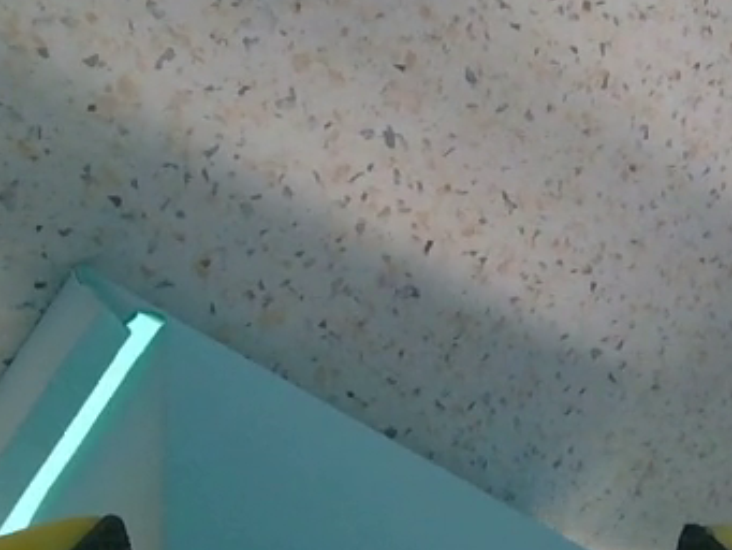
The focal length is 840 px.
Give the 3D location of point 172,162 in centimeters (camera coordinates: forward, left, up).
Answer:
(16.9, 3.9, 2.3)

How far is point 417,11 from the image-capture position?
0.188 metres

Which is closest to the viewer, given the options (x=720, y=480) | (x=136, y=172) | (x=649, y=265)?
(x=136, y=172)

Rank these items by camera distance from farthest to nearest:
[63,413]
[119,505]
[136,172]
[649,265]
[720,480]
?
[720,480] > [649,265] > [136,172] > [63,413] > [119,505]

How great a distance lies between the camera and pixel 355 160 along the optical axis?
0.189 metres

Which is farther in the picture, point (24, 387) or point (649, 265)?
point (649, 265)

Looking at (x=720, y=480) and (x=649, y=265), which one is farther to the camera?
(x=720, y=480)

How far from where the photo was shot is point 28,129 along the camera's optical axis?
15.4 cm

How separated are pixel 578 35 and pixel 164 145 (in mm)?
112

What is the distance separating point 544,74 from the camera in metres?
0.211

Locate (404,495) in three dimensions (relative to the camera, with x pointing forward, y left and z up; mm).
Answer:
(165, -8, -43)

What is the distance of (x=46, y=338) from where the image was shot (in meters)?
0.157

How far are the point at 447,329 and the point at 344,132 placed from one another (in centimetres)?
5.9

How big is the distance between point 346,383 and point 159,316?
6.5 cm

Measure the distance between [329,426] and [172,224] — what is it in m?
0.052

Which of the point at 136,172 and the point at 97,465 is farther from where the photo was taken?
the point at 136,172

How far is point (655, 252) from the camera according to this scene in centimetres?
24.8

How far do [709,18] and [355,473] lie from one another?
0.170 m

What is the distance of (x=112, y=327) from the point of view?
0.470 ft

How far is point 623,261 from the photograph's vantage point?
24.1cm

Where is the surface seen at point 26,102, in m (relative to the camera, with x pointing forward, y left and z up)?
(0.153, 0.062, 0.031)

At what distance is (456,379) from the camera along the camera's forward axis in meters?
0.220
